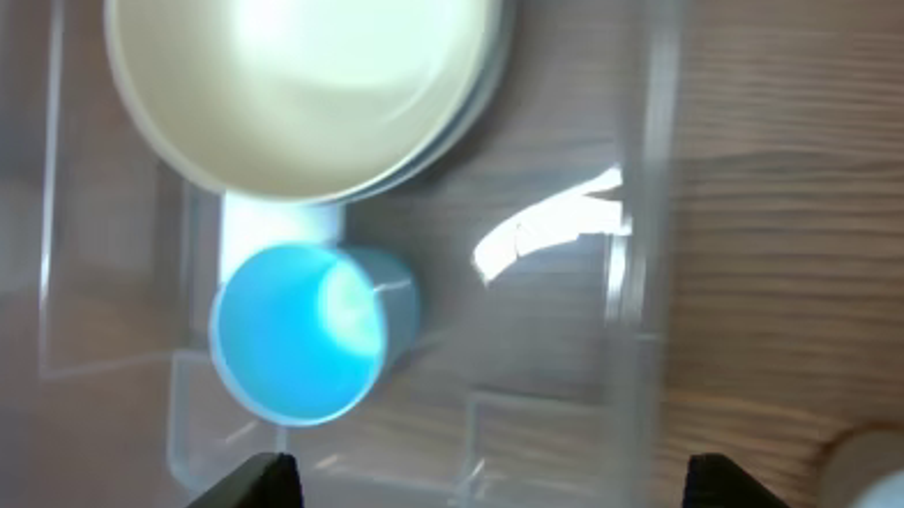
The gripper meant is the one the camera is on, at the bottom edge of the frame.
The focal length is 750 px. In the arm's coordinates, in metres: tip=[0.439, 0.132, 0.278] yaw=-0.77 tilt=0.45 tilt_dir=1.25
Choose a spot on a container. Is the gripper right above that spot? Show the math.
Container: pixel (476, 479)
Where the gripper would land: (596, 280)
Offset right in the picture ≈ -0.060 m
Offset up in the picture ≈ -0.106 m
Picture right, in the arm's axes = (cos(yaw), sin(yaw)) = (cos(-0.77), sin(-0.77)) = (0.718, -0.696)
Picture up, in the arm's axes = (-sin(yaw), cos(yaw)) = (0.696, 0.718)
Move = offset right × picture right + offset up × picture up = -0.060 × (0.718, -0.696) + (-0.106) × (0.696, 0.718) = (-0.117, -0.034) m
Goal = tip + move = (0.439, 0.132) + (-0.117, -0.034) = (0.322, 0.098) m
Length of the move = √((-0.117)² + (-0.034)²) = 0.122 m
Lined up (within 0.02 m)? 0.122 ≥ 0.02, so no
